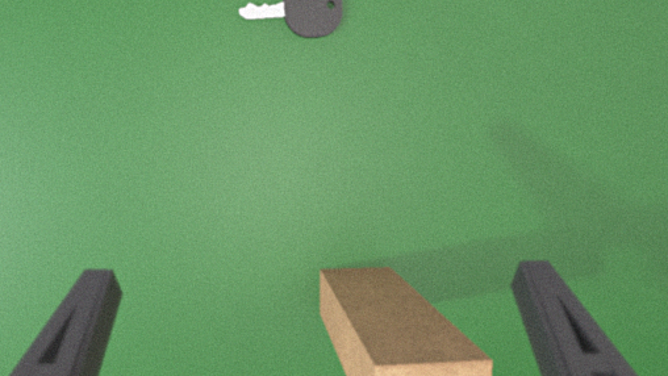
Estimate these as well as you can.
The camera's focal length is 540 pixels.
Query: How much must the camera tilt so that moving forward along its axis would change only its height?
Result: around 11 deg
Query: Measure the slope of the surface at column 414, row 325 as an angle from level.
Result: around 90 deg
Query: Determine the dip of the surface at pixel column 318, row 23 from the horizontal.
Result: around 0 deg
